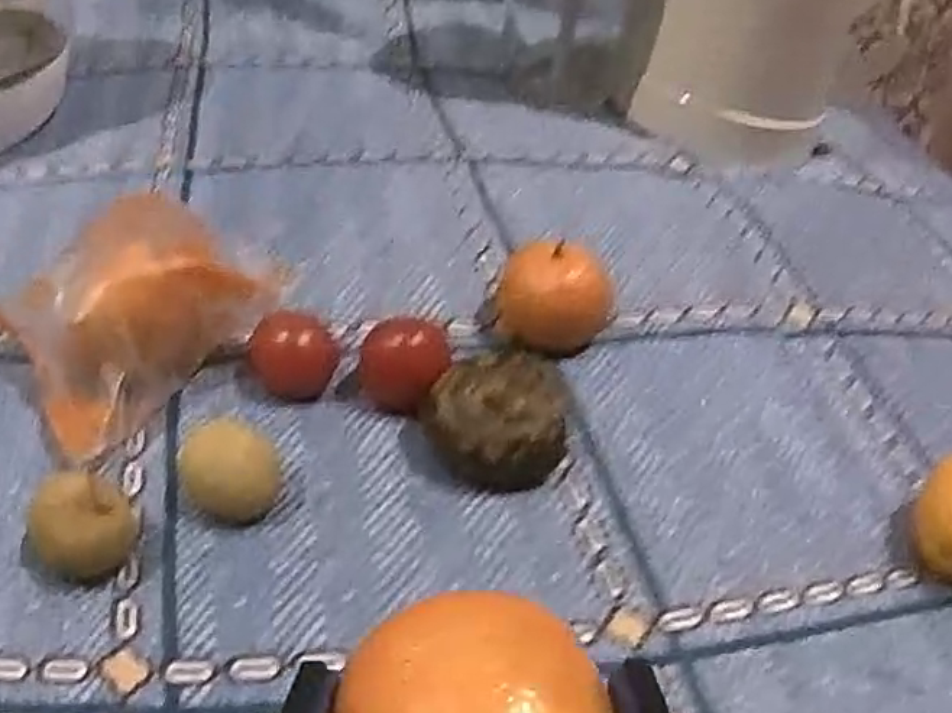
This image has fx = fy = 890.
**What camera-frame translation would place the dark rough fruit at (499, 418) exactly where the bagged orange at (138, 307) is (left/right, up/down, forward/back)? Measure in mm. A rough figure will do.**
left by 107 millimeters, up by 33 millimeters, back by 6 millimeters

**Does the dark rough fruit at (499, 418) have a width smaller than 70 millimeters? Return a boolean.**
true

